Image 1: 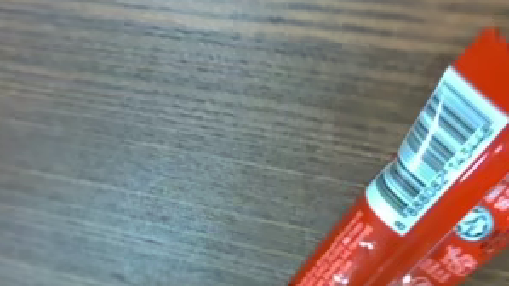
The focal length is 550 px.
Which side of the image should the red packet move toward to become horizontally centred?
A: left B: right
A
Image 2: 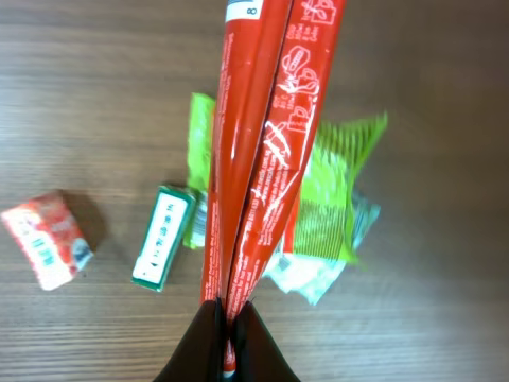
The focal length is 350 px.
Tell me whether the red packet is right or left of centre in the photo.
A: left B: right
A
